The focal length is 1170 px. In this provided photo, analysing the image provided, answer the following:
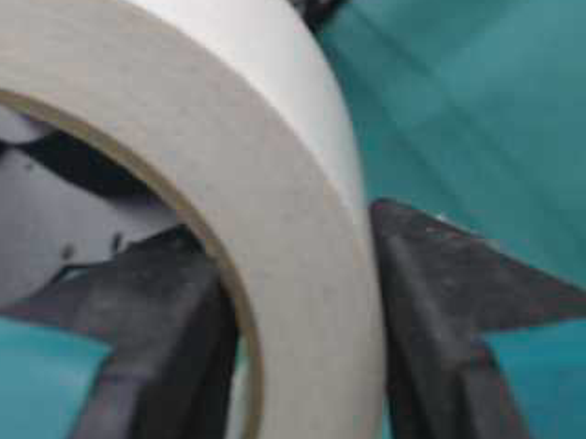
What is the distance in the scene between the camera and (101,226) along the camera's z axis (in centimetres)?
65.6

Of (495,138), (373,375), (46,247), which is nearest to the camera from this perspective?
(373,375)

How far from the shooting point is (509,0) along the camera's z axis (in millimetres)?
563

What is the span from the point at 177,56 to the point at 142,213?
53.0 cm

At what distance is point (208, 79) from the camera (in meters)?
0.112

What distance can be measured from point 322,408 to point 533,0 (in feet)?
1.489

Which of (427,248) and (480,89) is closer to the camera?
(427,248)

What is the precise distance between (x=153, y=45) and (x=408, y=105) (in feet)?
1.541

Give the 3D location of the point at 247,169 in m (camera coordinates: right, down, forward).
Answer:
(-0.005, -0.005, 0.117)

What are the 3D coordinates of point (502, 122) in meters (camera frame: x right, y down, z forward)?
(0.096, -0.045, 0.537)

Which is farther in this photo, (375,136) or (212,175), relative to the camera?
(375,136)

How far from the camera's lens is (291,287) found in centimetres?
12.4

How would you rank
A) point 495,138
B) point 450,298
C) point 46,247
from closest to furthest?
point 450,298 → point 495,138 → point 46,247

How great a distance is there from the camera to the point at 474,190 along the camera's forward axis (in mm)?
533

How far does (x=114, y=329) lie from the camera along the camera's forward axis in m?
0.099

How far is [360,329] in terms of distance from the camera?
0.128 m

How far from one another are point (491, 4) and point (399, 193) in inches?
4.08

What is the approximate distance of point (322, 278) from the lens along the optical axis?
0.407ft

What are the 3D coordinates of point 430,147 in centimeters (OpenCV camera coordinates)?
(6.5, -3.4, 55.6)

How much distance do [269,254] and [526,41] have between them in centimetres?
44.8

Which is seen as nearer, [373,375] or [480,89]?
[373,375]

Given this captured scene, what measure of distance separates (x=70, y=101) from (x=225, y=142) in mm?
16

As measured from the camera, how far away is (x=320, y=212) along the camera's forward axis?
0.120m
